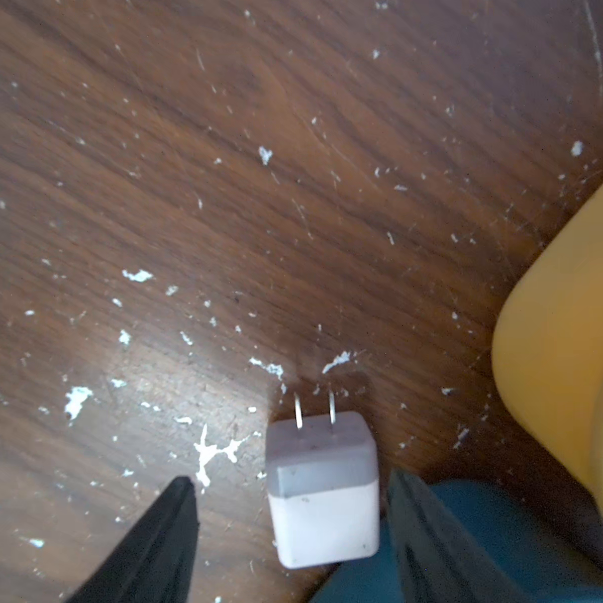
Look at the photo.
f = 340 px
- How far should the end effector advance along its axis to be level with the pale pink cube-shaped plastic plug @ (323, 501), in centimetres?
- 2.0 cm in the pointing direction.
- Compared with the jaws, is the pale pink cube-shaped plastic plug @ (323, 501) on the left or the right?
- Hmm, right.
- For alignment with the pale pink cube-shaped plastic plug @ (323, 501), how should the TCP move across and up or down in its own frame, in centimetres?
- Move the gripper 1.5 cm right and 3.0 cm down.
